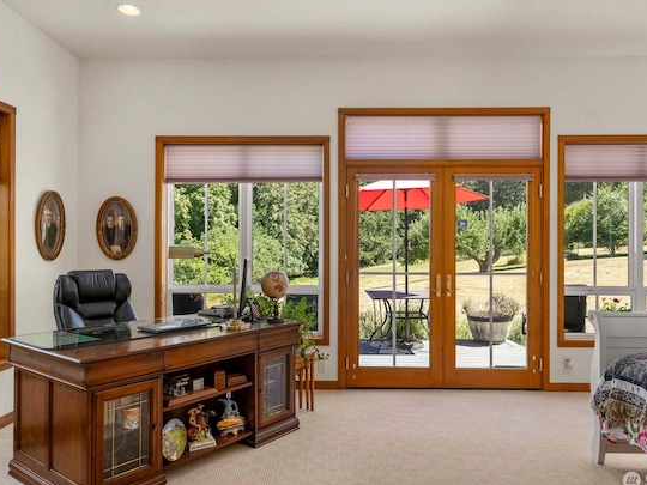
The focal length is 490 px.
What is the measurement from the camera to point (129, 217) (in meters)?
4.47

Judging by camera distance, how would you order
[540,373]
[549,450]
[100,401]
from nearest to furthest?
[100,401], [549,450], [540,373]

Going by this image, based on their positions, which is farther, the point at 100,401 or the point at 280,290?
the point at 280,290

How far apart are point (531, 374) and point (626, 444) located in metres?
1.63

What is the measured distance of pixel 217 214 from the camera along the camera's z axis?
15.2 ft

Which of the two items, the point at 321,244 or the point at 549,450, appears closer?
the point at 549,450

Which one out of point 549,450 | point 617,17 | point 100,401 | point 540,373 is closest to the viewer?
point 100,401

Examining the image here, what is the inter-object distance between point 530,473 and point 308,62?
12.0 feet

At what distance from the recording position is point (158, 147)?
4.47 metres

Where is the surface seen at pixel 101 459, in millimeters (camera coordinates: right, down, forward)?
(-1052, 1027, 2310)

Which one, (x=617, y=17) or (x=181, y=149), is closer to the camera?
(x=617, y=17)

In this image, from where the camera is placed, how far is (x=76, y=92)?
4.47 meters

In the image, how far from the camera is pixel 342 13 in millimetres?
3595

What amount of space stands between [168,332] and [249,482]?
0.96 metres

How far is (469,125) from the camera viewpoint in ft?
14.5

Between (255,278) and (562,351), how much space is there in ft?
9.50

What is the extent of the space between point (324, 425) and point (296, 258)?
1.64 m

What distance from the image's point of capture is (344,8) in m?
3.52

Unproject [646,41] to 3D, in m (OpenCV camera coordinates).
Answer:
(2.67, -1.67, 4.02)

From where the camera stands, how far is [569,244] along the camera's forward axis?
4497 millimetres

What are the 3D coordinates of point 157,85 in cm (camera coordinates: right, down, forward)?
(-152, -144, 449)

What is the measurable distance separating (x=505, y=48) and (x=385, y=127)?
120 cm

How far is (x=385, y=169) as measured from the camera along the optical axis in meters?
4.44
